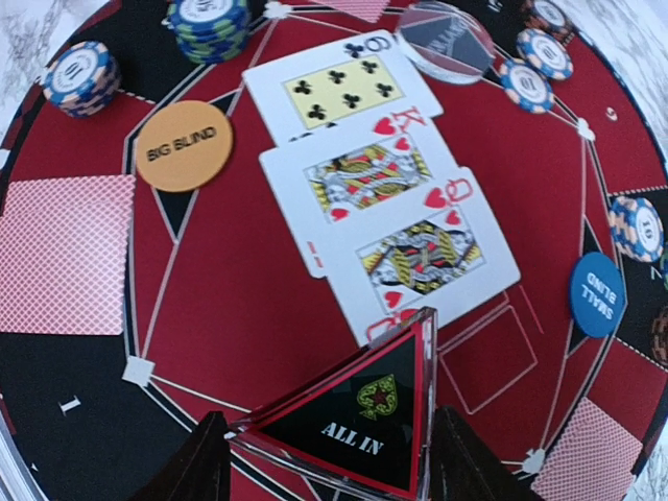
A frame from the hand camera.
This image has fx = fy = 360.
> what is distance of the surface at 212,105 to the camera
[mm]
It's roughly 165 mm from the lens.
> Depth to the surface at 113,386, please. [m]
Somewhere near 0.137 m.
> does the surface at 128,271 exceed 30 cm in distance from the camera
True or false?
false
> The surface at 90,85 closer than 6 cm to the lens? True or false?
false
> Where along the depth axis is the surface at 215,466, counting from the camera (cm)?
The surface at 215,466 sits about 7.9 cm away.
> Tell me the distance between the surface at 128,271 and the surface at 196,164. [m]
My estimate is 0.058 m.
